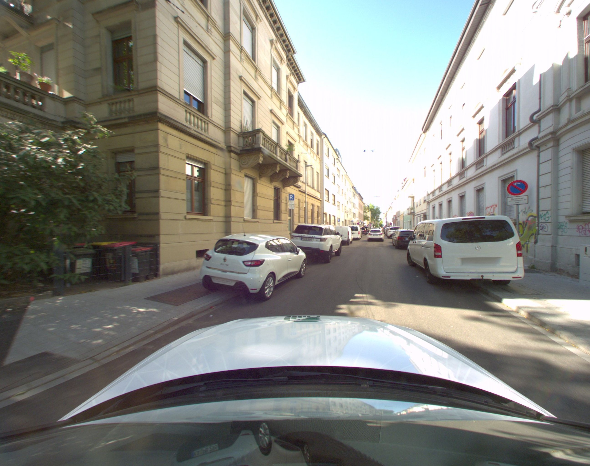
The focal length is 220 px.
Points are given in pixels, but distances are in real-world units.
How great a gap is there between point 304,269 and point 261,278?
3167 millimetres

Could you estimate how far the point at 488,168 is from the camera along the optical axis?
438 inches

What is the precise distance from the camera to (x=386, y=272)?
8035 mm

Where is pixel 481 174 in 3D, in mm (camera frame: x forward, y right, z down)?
(11998, 9917, -3059)

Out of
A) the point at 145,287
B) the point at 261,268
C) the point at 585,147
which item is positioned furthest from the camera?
the point at 585,147

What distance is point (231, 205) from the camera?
9.43 metres

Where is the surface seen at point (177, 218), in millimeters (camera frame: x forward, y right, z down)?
(7243, -3996, -442)

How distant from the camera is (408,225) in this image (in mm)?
45708

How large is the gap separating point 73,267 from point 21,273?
0.93 m

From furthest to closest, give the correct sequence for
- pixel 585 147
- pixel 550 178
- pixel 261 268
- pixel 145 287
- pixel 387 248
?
pixel 387 248 → pixel 550 178 → pixel 585 147 → pixel 145 287 → pixel 261 268

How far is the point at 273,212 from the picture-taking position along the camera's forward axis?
13.1 metres

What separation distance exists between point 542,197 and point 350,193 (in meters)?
46.7

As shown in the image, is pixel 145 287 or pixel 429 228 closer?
pixel 145 287

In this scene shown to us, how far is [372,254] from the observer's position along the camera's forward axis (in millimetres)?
13485

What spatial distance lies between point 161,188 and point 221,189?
8.77 ft

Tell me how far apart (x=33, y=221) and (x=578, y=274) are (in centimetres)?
1265

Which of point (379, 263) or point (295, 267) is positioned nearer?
point (295, 267)

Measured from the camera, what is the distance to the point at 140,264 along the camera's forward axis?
20.0 ft

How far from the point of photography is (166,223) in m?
6.86

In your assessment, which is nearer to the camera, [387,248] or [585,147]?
[585,147]

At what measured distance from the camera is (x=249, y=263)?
15.9 ft

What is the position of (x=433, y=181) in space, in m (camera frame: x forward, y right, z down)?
(23.22, 14.08, -5.22)

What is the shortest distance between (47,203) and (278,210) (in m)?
10.6
